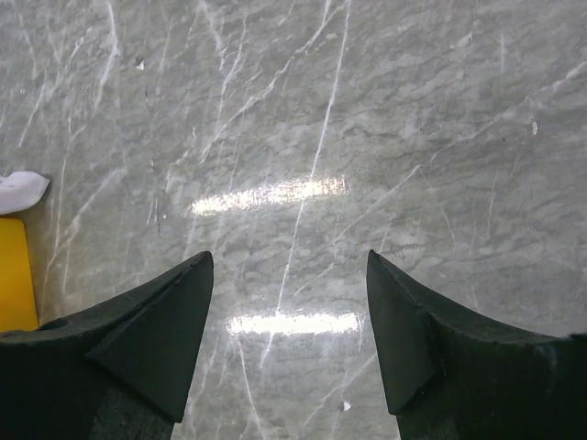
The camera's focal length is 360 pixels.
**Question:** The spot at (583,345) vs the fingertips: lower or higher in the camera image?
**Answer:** lower

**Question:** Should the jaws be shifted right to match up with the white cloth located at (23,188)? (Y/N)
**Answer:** N

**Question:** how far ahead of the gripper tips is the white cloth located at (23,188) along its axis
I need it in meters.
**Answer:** 0.197

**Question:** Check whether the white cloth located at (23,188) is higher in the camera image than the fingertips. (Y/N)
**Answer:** Y

